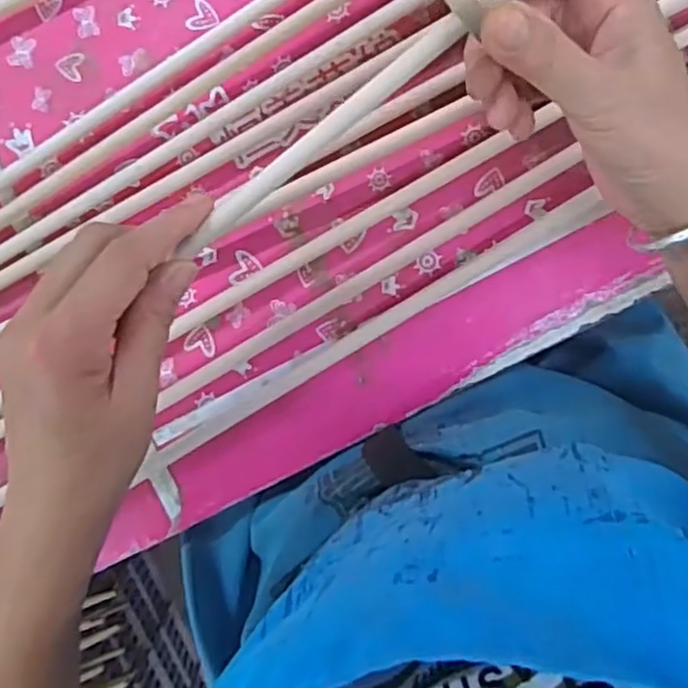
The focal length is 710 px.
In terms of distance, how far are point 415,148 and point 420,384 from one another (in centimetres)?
14.2

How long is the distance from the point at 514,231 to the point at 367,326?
0.340 feet

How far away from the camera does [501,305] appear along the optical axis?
1.385 feet

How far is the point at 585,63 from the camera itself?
0.258m

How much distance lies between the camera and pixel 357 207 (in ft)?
1.373

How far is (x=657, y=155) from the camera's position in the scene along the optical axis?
278mm

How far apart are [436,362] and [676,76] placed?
8.44 inches

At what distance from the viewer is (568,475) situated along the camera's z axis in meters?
0.326

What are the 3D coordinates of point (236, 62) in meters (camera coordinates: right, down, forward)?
(-0.063, -0.170, 0.399)

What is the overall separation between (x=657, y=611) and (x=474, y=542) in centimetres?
6.7

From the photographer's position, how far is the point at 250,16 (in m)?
0.391

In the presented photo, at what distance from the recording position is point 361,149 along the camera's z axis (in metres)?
0.406

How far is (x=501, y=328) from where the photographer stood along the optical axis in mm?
426

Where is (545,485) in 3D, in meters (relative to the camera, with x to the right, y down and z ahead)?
(0.087, 0.056, 0.319)

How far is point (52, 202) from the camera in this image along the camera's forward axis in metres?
0.431

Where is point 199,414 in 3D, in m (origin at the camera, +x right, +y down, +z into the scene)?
(-0.088, 0.037, 0.457)

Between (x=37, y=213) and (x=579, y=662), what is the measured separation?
37.1 centimetres
